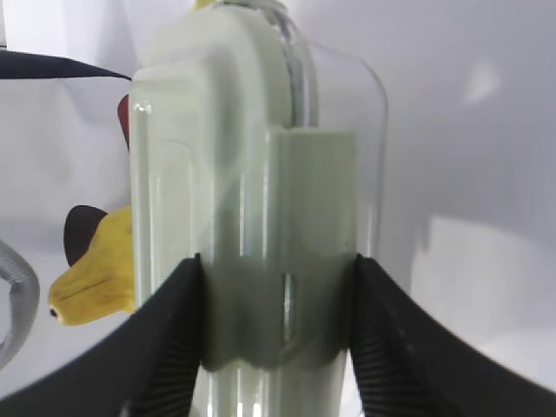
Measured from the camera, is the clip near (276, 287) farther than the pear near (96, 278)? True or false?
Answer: False
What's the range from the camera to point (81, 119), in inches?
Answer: 12.2 in
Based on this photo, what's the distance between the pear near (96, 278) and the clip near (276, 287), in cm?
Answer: 17.9 cm
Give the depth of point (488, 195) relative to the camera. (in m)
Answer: 0.141 m
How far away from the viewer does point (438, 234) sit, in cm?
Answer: 15.7 cm
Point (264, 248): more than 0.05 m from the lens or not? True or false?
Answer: True
